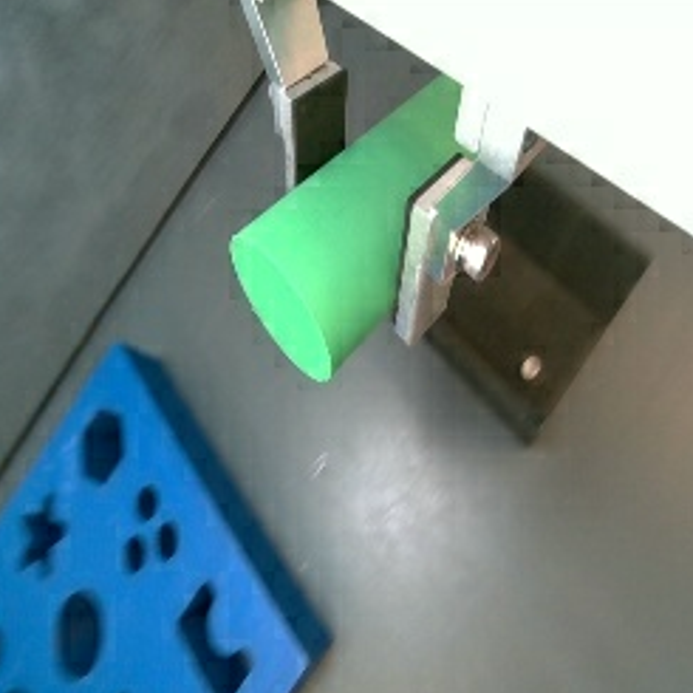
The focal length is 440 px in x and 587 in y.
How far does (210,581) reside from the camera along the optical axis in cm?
27.8

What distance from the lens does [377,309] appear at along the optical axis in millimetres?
139

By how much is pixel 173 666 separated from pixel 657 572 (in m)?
0.293

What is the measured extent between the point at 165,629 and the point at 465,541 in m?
0.198

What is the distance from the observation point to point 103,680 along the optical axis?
285mm

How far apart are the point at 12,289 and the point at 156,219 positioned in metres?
0.131

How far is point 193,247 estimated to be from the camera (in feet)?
1.300

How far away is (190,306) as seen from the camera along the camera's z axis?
1.262ft

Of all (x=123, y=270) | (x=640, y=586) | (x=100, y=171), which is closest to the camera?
(x=640, y=586)

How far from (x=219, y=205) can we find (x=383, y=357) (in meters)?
0.189

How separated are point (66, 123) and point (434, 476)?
36.5 centimetres

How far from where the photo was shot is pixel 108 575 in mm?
299

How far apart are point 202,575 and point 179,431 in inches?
3.20

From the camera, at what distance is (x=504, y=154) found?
103 mm

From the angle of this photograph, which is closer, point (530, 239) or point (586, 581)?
point (586, 581)

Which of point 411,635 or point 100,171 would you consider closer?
point 411,635

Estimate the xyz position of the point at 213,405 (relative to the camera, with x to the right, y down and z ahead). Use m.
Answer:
(-0.109, 0.037, 0.359)

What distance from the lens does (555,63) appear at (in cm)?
6.5

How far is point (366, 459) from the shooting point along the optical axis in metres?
0.316

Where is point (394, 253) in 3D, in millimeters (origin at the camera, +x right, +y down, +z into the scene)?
(15, -22, 138)

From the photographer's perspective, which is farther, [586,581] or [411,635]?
[411,635]

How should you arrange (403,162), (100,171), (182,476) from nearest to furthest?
(403,162) → (182,476) → (100,171)

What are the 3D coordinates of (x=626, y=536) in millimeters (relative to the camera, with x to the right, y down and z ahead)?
(165, 84, 263)
